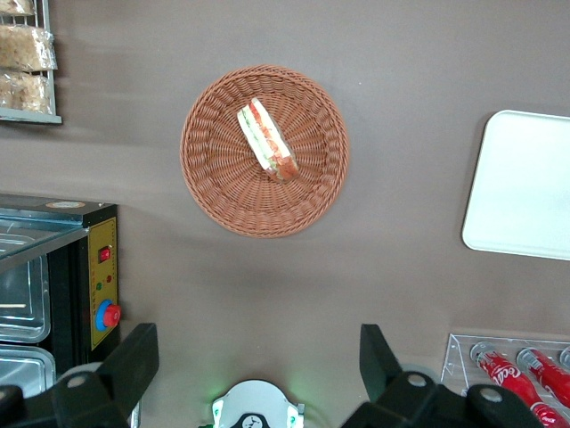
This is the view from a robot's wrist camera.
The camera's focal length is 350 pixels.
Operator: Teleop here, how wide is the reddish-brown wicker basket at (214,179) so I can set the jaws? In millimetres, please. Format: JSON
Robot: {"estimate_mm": 291}
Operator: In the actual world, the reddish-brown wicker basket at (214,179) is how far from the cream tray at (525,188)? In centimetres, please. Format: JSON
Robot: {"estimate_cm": 58.8}
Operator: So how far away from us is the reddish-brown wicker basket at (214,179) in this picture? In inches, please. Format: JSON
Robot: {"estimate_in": 25.5}
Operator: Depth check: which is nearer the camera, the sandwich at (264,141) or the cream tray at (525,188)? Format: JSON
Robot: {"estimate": "sandwich"}
